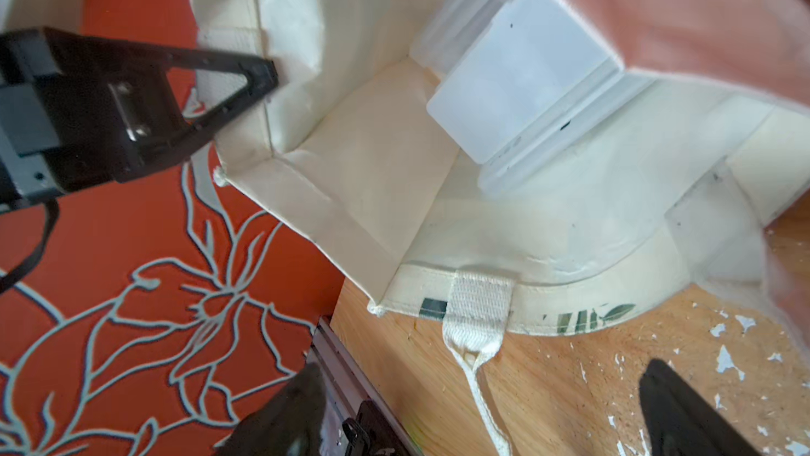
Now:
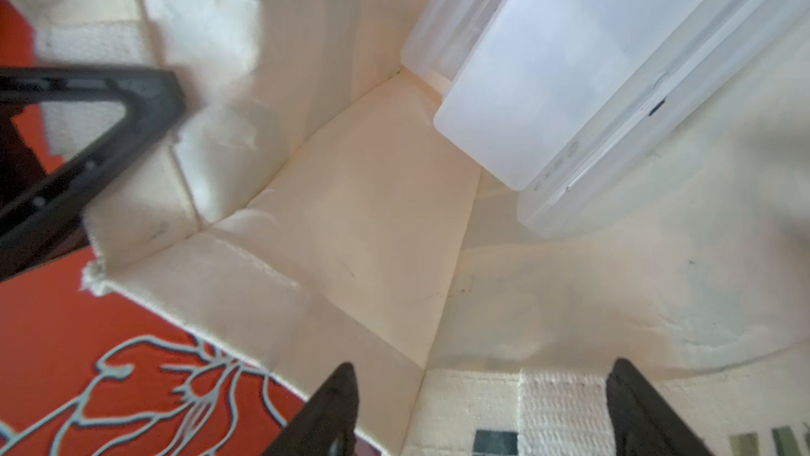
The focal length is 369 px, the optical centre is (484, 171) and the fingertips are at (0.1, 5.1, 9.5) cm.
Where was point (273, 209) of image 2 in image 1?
[317, 151]
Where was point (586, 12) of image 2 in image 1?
[532, 55]
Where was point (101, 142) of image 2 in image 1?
[231, 98]
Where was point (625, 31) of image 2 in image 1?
[555, 72]
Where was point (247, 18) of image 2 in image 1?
[317, 34]
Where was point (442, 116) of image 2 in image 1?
[433, 103]
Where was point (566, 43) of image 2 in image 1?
[519, 72]
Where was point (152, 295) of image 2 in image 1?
[250, 190]
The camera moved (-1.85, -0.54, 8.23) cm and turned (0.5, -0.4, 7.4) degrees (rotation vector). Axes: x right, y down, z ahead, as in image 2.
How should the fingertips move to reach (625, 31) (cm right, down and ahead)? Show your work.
In image 1: (555, 72)
Lens distortion: small
Corrected for the turn = (555, 72) rotated by (-0.5, 0.4, -7.4) degrees = (544, 67)
Parallax in x = 544 − 625 = -81 px
Pixels from centre = 544 − 484 = 60 px
Depth = (focal length × move right − pixels from centre × move ahead) / parallax = (369 × (-1.85) − 60 × 8.23) / (-81) = (-682.65 − 493.8) / (-81) = -1176.45 / (-81) = 14.5 cm
Right of the camera ≈ 5.6 cm
Down from the camera ≈ -5.1 cm
Offset = (right, down, depth) − fingertips = (5.6, -5.1, 14.5) − (0.1, 5.1, 9.5) = (5.5, -10.2, 5.0) cm
If I closed now, would that point be between the fingertips? no
